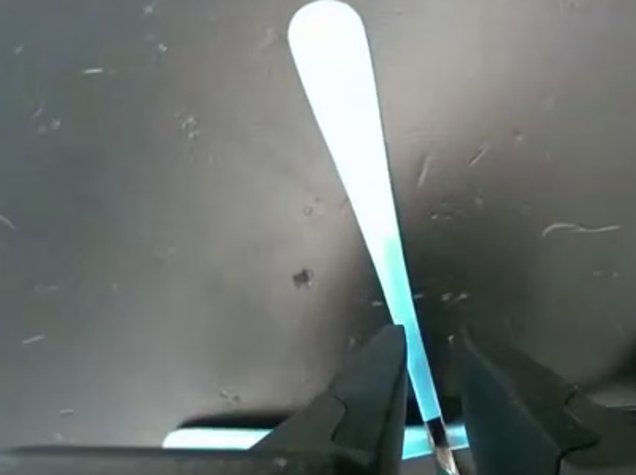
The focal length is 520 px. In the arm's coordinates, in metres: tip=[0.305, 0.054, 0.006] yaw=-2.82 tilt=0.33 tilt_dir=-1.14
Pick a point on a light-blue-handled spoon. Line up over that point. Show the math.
Light-blue-handled spoon: pixel (330, 46)
Spot straight below the gripper: (426, 331)
Error right in the image ≈ -0.023 m
Error up in the image ≈ 0.069 m
Image right, in the arm's axes = (cos(yaw), sin(yaw)) = (cos(-2.82), sin(-2.82)) = (-0.949, -0.316)
Image up, in the arm's axes = (-sin(yaw), cos(yaw)) = (0.316, -0.949)
Move = error right × image right + error up × image up = -0.023 × (-0.949, -0.316) + 0.069 × (0.316, -0.949) = (0.044, -0.058) m
New position = tip + move = (0.305, 0.054) + (0.044, -0.058) = (0.349, -0.004) m
Length of the move = √(0.044² + (-0.058)²) = 0.073 m
Lined up before the move (within 0.02 m)? 0.073 ≥ 0.02, so no
